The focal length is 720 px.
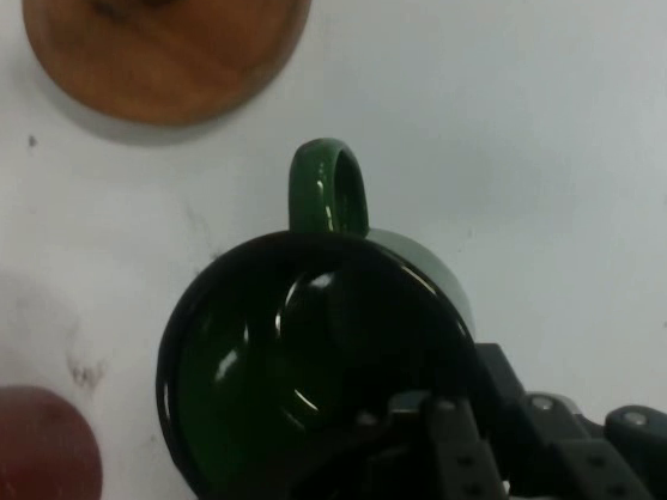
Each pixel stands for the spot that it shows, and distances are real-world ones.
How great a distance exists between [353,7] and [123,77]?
120mm

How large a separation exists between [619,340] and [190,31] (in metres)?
0.251

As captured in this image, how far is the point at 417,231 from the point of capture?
341 mm

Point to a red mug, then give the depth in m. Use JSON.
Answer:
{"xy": [19, 457], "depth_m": 0.300}

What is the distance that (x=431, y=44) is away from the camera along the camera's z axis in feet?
1.150

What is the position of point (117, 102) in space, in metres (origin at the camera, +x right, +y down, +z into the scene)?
(-0.108, -0.074, 0.367)

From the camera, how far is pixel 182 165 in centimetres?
37.0

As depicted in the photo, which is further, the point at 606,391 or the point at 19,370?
the point at 19,370

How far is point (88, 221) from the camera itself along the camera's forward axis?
1.238 ft

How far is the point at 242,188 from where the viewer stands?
0.362 m

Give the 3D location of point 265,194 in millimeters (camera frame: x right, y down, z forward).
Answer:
(-34, -28, 359)

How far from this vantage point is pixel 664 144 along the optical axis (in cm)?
32.3

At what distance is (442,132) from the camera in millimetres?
344

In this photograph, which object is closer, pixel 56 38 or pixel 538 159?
pixel 538 159

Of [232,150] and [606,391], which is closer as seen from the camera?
[606,391]

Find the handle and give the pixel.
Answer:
[328,189]

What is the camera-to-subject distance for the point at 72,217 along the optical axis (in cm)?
37.9

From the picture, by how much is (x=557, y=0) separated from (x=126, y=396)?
282 mm

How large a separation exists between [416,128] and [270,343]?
0.534 ft
